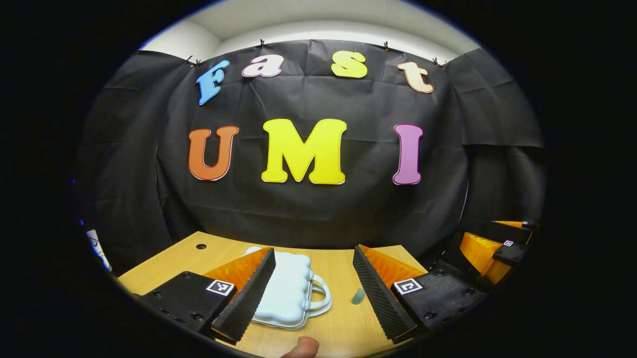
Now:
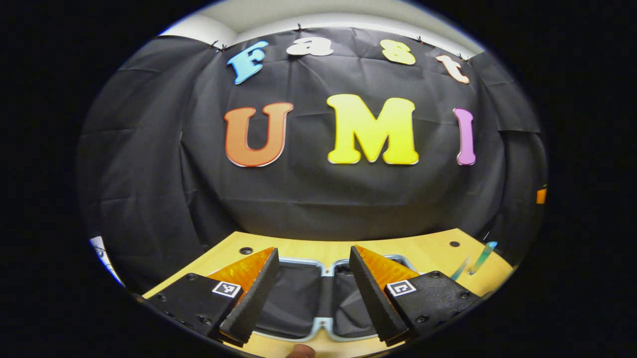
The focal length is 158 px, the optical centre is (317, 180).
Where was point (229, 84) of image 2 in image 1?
[194, 104]
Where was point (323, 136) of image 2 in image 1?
[259, 157]
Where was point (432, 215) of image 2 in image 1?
[364, 230]
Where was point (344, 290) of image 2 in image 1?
hidden
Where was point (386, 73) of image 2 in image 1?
[329, 91]
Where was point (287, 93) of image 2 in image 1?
[236, 117]
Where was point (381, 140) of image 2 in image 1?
[307, 162]
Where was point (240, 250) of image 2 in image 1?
[196, 246]
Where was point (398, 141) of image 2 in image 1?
[324, 163]
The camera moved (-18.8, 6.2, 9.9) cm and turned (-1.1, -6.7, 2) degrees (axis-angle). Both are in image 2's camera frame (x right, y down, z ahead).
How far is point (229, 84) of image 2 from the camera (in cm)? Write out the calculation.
In image 1: (194, 104)
Lens distortion: too large to triangulate
Estimated depth: about 53.7 cm
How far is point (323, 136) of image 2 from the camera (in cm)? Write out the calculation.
In image 1: (259, 157)
Lens distortion: too large to triangulate
Estimated depth: about 51.4 cm
